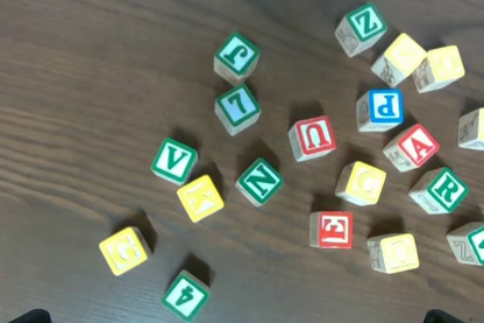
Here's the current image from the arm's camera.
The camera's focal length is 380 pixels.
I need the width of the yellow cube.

The yellow cube has a width of 3.5 centimetres.

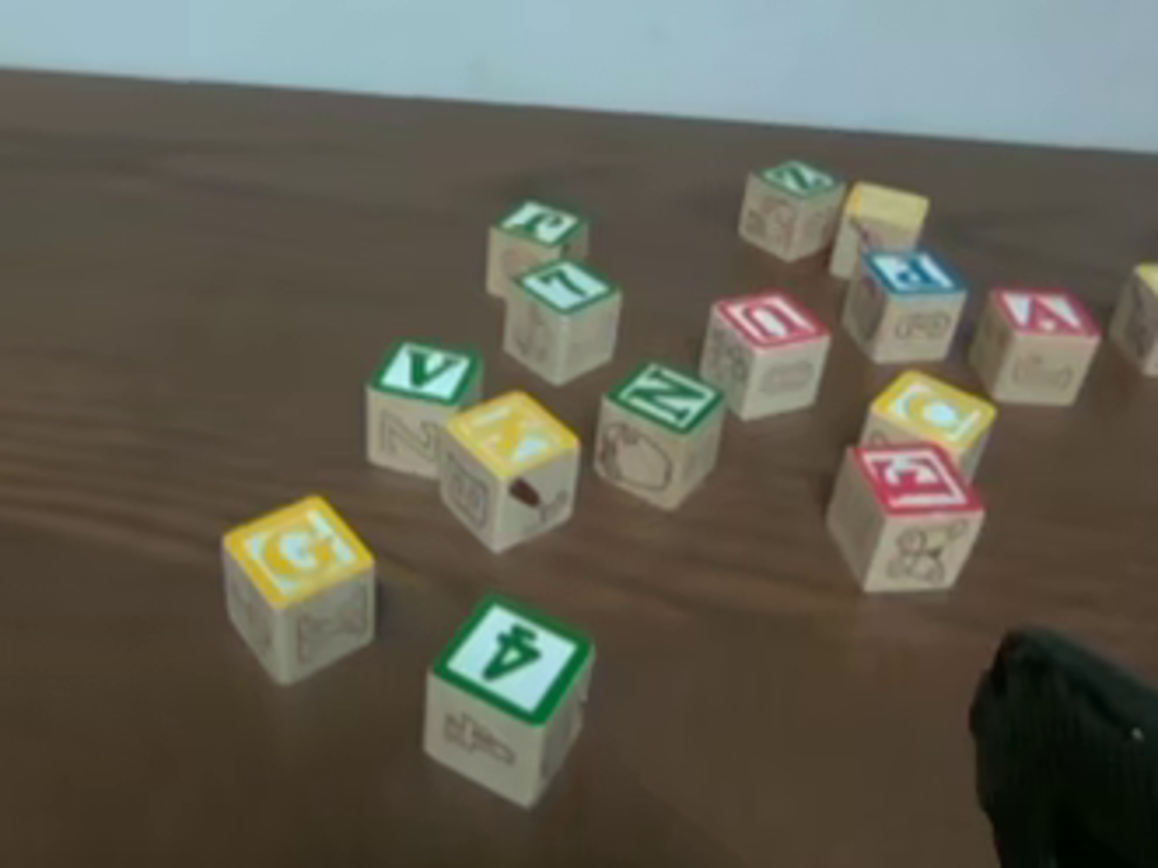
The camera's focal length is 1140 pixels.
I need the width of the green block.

The green block has a width of 3.9 centimetres.

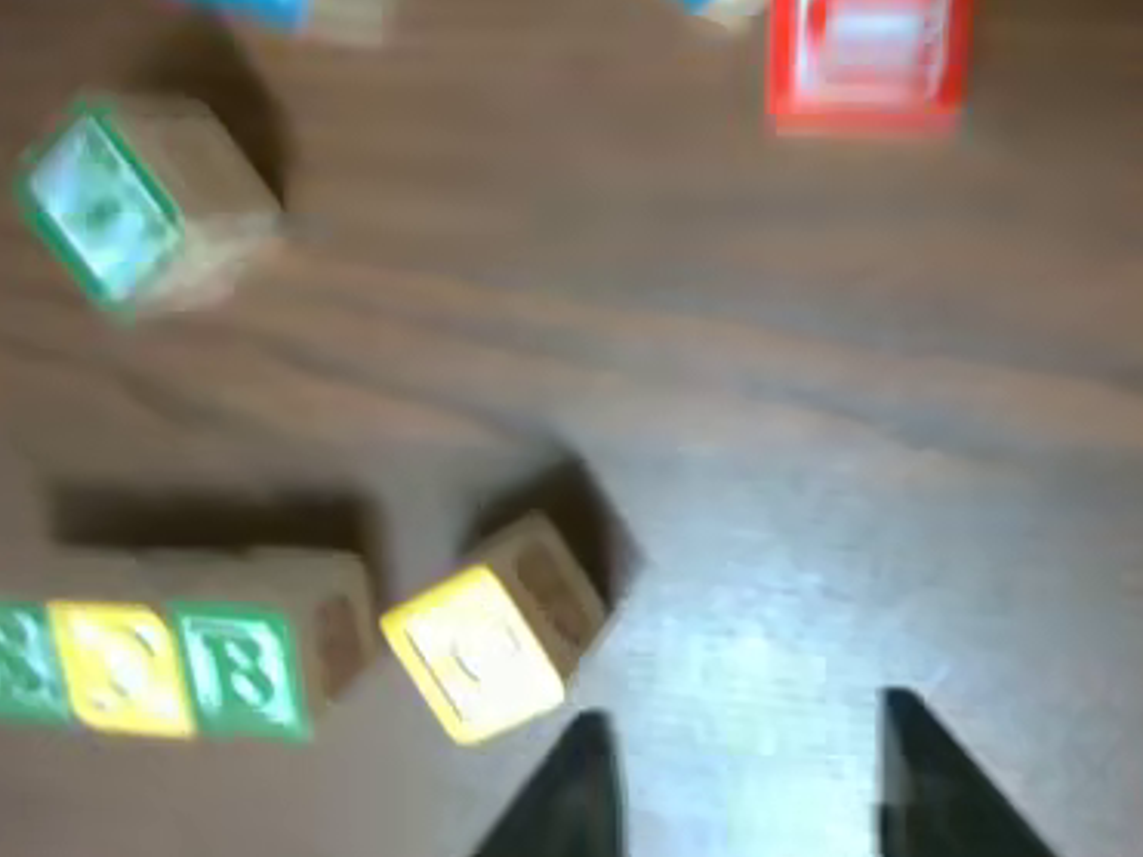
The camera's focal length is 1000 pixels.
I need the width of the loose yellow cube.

The loose yellow cube has a width of 4.1 centimetres.

